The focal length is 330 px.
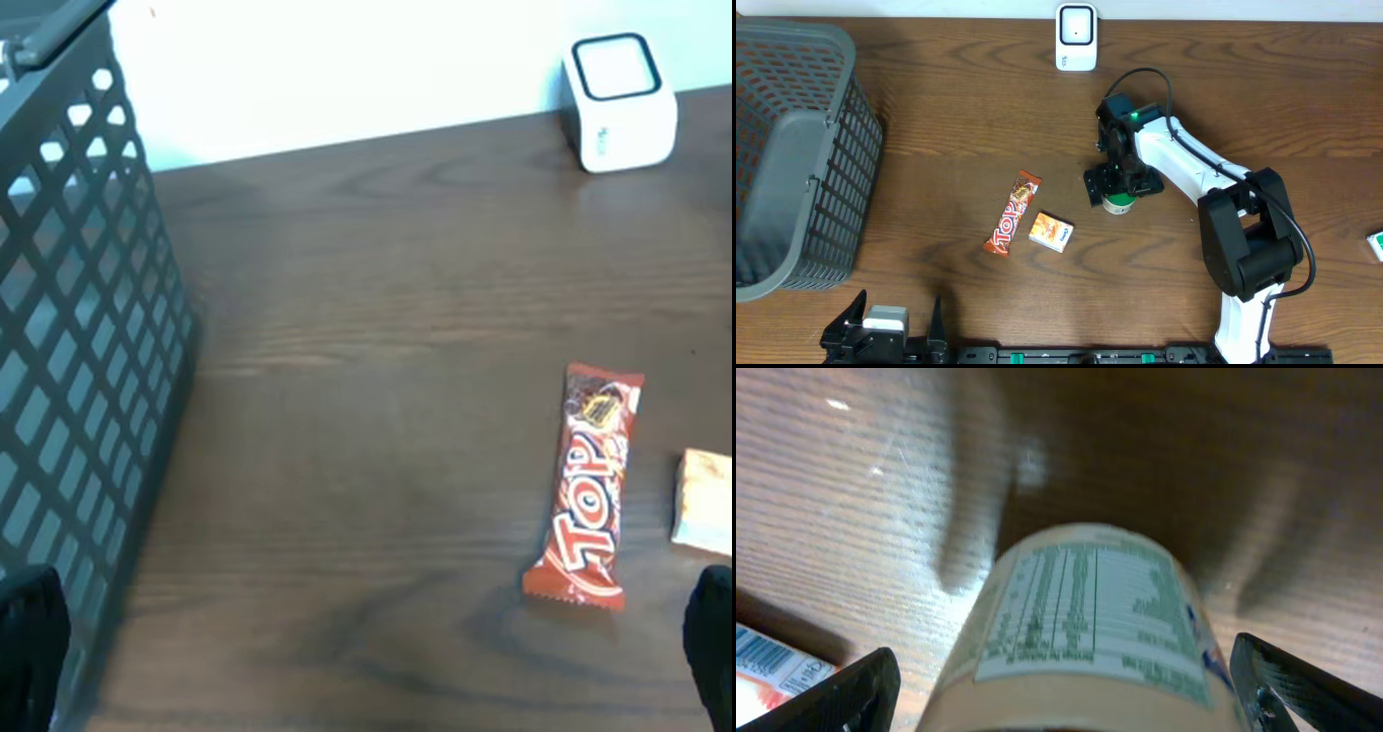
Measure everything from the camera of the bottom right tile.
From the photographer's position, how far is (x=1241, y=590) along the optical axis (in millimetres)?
100

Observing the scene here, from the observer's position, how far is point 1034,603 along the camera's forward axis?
65 millimetres

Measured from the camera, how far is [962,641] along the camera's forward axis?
0.230 ft

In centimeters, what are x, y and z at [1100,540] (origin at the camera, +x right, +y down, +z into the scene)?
(1.1, -0.2, 7.9)

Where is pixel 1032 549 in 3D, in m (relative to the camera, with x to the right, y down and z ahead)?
(-0.006, 0.000, 0.083)

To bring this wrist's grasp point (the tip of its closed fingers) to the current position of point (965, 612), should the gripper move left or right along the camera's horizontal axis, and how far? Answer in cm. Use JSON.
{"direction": "left", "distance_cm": 3.3}

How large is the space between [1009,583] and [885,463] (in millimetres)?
50

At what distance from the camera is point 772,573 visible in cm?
12.0

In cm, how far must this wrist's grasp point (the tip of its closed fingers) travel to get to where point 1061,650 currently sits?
4.4

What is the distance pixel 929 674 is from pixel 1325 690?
0.138 metres

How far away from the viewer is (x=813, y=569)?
11.6cm

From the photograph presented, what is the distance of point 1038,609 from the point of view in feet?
0.207

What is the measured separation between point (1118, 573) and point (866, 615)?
4.17 inches

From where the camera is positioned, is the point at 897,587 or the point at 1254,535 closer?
the point at 1254,535

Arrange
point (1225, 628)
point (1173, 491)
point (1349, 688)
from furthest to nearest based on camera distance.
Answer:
point (1225, 628), point (1173, 491), point (1349, 688)

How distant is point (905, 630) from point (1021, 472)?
0.084 meters

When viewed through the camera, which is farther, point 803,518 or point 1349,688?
point 803,518

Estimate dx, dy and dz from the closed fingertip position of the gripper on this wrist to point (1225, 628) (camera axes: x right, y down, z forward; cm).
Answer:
(5.6, -0.8, 1.4)

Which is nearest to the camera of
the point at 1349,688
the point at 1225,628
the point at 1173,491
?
the point at 1349,688

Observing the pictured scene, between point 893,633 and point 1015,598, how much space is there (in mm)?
87

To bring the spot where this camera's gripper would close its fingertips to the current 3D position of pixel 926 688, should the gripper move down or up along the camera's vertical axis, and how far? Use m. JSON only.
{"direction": "down", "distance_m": 0.030}

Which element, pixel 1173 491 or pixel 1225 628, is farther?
pixel 1225 628

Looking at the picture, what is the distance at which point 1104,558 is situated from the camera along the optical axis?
7.3 cm

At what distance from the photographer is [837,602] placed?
12.4cm

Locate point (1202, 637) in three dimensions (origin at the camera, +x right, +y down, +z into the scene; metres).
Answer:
(0.029, 0.018, 0.065)

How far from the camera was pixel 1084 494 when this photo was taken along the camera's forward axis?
0.088m

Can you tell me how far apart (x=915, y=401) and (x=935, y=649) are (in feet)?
0.311
